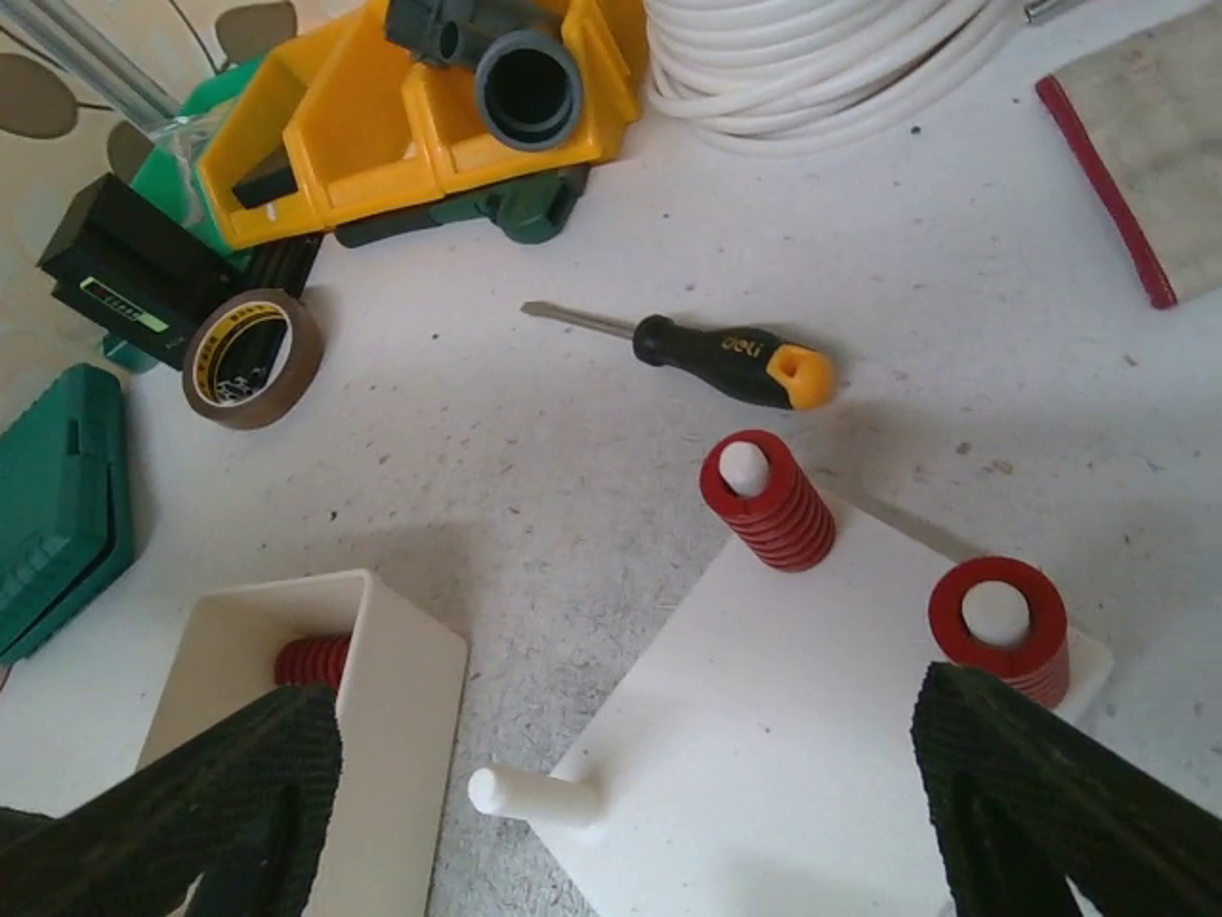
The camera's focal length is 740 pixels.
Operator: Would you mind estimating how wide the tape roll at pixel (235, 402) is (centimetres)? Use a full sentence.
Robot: The estimated width of the tape roll at pixel (235, 402) is 10.0 cm.
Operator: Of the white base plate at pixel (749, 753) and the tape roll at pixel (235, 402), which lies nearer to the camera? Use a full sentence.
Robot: Depth-wise, of the white base plate at pixel (749, 753) and the tape roll at pixel (235, 402), the nearer is the white base plate.
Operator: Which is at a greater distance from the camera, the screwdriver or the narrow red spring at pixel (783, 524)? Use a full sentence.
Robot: Checking the screwdriver against the narrow red spring at pixel (783, 524), the farther from the camera turns out to be the screwdriver.
